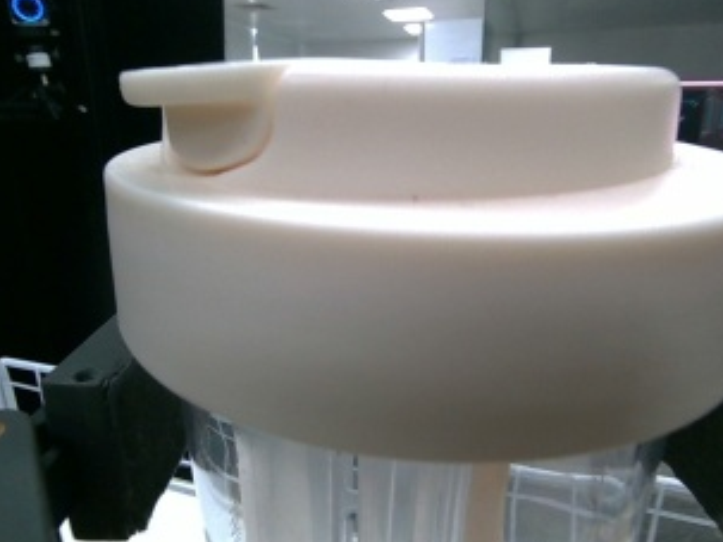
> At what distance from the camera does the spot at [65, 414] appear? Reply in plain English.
The spot at [65, 414] appears at a camera distance of 6.9 centimetres.
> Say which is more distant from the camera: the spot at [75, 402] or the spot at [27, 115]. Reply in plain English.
Measured from the camera, the farther of the spot at [75, 402] and the spot at [27, 115] is the spot at [27, 115].
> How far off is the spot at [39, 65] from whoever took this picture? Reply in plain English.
The estimated depth of the spot at [39, 65] from the camera is 114.9 centimetres.
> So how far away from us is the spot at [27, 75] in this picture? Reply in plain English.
The z-distance from the camera to the spot at [27, 75] is 114.8 centimetres.
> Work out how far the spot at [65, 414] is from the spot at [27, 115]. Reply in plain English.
The 3D distance between the spot at [65, 414] and the spot at [27, 115] comes to 135.4 centimetres.
